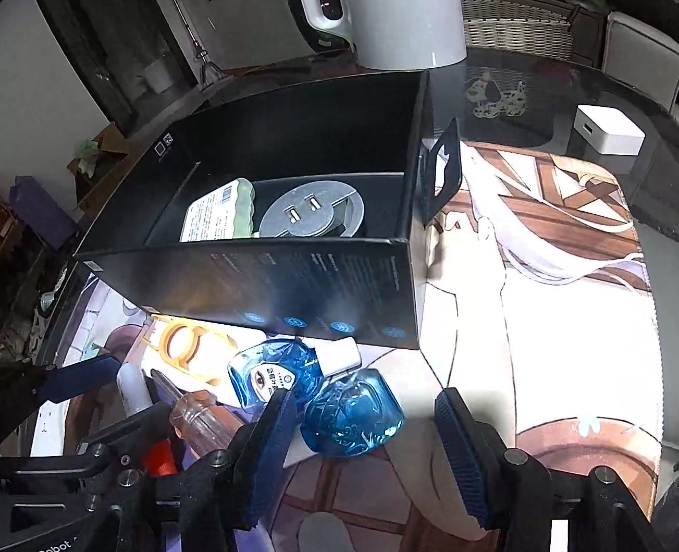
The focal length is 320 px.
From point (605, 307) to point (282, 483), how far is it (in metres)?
0.175

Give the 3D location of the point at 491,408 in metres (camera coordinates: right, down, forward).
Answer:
(0.061, 0.053, 0.111)

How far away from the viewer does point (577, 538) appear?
0.129 feet

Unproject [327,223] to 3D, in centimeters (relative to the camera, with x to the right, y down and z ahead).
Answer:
(-0.6, -2.7, 16.0)

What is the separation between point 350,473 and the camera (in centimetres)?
11.1

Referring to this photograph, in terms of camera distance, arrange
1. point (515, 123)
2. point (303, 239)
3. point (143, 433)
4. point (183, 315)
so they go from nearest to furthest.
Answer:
point (303, 239)
point (143, 433)
point (183, 315)
point (515, 123)

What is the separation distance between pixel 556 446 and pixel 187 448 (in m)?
0.173

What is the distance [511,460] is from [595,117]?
268mm

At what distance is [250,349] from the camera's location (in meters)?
0.140

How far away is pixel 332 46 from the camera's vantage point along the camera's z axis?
101.0cm

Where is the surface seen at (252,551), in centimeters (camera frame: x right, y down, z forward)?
(-4.2, 11.9, 9.8)

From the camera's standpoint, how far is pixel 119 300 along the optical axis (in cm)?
21.2

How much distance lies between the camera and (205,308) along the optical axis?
14.6 cm

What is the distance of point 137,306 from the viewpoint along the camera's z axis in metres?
0.170

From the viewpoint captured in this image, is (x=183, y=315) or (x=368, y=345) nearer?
(x=368, y=345)

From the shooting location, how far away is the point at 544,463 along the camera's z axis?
9.1 centimetres

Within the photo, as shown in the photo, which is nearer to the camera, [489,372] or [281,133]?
[489,372]

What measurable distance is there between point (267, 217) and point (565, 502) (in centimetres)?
18.1

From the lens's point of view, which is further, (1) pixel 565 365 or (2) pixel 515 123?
(2) pixel 515 123

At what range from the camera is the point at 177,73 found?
2.473 meters

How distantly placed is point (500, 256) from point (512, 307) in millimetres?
30

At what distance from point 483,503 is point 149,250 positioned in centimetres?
13.5

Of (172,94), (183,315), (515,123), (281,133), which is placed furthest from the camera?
(172,94)
